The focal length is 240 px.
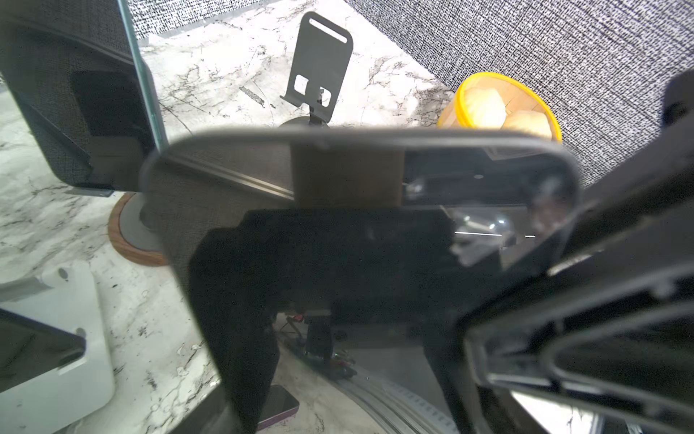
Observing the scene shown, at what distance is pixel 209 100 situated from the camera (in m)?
0.319

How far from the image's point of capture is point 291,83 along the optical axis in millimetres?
270

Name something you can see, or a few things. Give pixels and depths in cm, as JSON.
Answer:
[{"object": "empty black phone stand", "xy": [319, 71], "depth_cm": 25.7}]

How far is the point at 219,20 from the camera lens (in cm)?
38.3

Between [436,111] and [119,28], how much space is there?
0.387 m

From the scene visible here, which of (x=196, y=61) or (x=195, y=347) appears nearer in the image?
(x=195, y=347)

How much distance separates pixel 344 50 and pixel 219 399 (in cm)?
27.1

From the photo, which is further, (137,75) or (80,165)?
(80,165)

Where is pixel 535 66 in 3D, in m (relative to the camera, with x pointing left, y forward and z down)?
(-0.294, 0.401, -0.242)

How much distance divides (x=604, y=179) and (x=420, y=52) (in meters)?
0.561

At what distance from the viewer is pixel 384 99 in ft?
1.284

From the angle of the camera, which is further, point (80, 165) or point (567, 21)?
point (567, 21)

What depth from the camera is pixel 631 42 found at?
0.325m

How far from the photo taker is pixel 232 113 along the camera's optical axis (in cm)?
32.0

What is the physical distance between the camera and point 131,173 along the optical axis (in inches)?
7.21

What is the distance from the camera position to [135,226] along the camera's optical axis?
9.15 inches

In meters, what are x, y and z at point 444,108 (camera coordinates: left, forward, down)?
(-0.140, 0.390, -0.172)

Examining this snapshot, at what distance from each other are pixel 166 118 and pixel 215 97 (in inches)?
2.56
